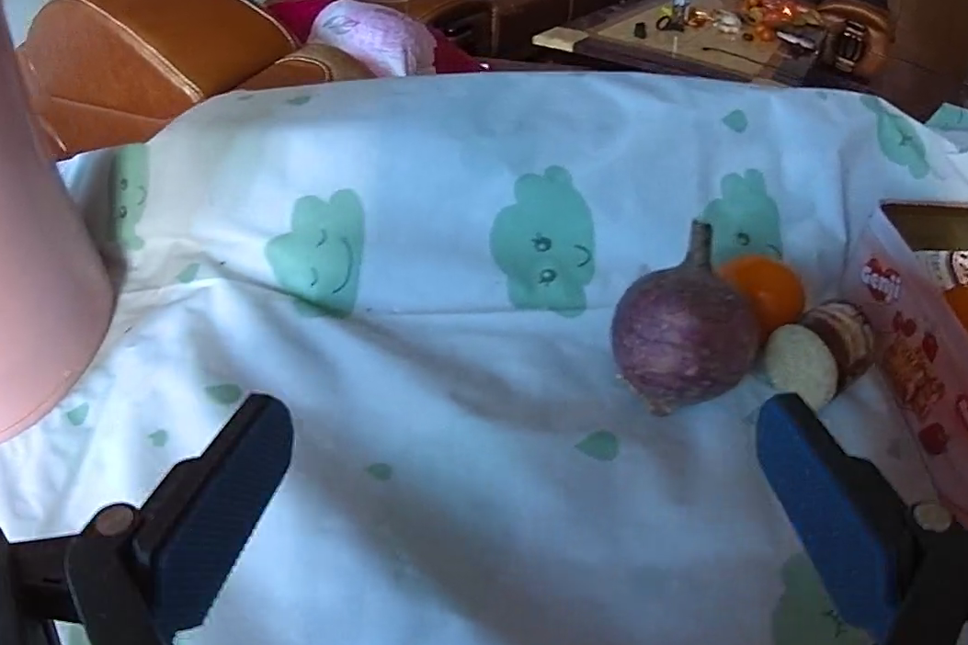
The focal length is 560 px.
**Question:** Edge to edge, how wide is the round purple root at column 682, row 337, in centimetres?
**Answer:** The round purple root at column 682, row 337: about 5 cm.

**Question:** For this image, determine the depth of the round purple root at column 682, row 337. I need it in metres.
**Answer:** Somewhere near 0.17 m.

